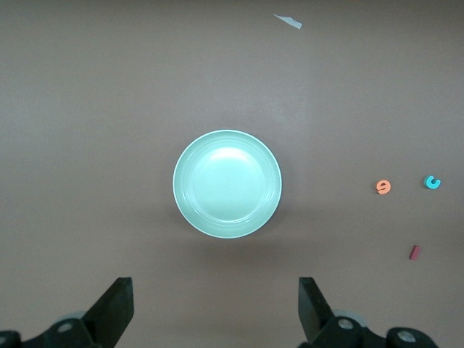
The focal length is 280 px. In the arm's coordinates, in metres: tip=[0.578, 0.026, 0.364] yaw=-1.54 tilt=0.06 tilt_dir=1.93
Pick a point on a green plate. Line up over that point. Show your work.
Green plate: pixel (228, 179)
Going straight down, the gripper lands at: (239, 189)
Gap right in the picture ≈ -0.020 m
Gap up in the picture ≈ 0.019 m
Picture right, in the arm's axes = (cos(yaw), sin(yaw)) = (cos(-1.54), sin(-1.54)) = (0.031, -1.000)
Picture up, in the arm's axes = (-sin(yaw), cos(yaw)) = (1.000, 0.031)
Move = gap right · picture right + gap up · picture up = -0.020 · (0.031, -1.000) + 0.019 · (1.000, 0.031) = (0.018, 0.021) m
Goal = tip + move = (0.578, 0.026) + (0.018, 0.021) = (0.596, 0.047) m
Distance to move = √(0.018² + 0.021²) = 0.028 m
Already lined up (within 0.02 m)? 0.028 ≥ 0.02, so no
